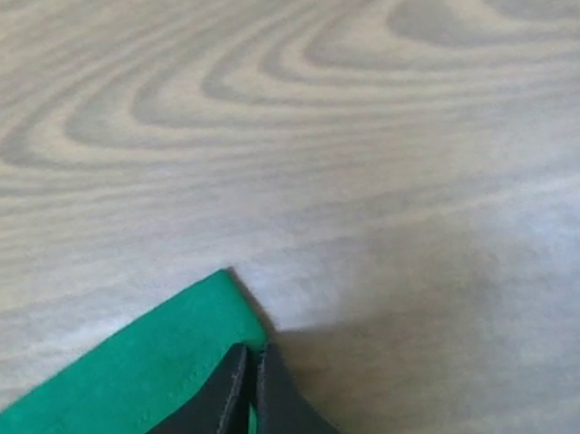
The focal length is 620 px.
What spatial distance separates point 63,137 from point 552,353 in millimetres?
134

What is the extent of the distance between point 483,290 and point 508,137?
0.035 meters

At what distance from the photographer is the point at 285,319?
151 mm

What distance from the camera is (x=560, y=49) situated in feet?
0.462

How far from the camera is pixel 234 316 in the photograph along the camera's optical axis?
0.151 m

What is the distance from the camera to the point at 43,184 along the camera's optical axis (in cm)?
16.7

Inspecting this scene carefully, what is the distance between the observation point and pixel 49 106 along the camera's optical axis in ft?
0.549

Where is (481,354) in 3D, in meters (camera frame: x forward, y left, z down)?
(0.141, -0.044, 0.032)

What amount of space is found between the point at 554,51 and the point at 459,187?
3.6 cm

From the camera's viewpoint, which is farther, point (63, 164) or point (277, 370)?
point (63, 164)

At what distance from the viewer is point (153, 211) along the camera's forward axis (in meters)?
0.159

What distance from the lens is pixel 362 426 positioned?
14.5cm

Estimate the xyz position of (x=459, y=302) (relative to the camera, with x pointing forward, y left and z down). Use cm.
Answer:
(14.2, -3.9, 2.0)

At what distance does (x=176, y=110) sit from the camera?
0.523ft

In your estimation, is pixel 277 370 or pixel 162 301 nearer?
pixel 277 370

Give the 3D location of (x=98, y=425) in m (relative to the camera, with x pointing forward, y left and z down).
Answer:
(0.159, 0.051, 0.056)

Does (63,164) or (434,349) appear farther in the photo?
(63,164)

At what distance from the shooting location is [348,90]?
0.150 m

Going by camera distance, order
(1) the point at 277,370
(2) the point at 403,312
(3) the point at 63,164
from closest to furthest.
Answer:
(1) the point at 277,370 → (2) the point at 403,312 → (3) the point at 63,164

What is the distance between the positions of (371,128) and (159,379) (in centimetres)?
8.2

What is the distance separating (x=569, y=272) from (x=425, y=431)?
0.049 metres

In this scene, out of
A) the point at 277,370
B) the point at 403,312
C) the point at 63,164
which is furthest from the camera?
the point at 63,164

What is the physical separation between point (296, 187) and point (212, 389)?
58 millimetres
